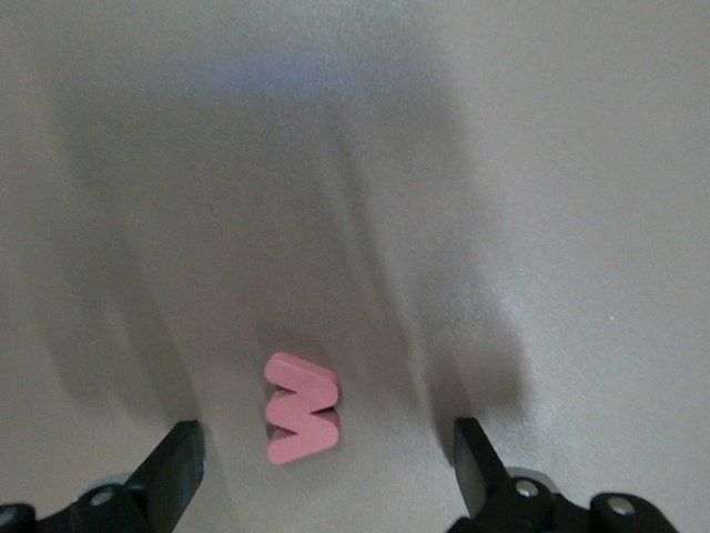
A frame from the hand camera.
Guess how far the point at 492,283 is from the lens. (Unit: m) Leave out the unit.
0.139
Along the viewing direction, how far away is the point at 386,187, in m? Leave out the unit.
0.137
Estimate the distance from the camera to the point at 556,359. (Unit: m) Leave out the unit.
0.141
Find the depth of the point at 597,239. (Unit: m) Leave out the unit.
0.135
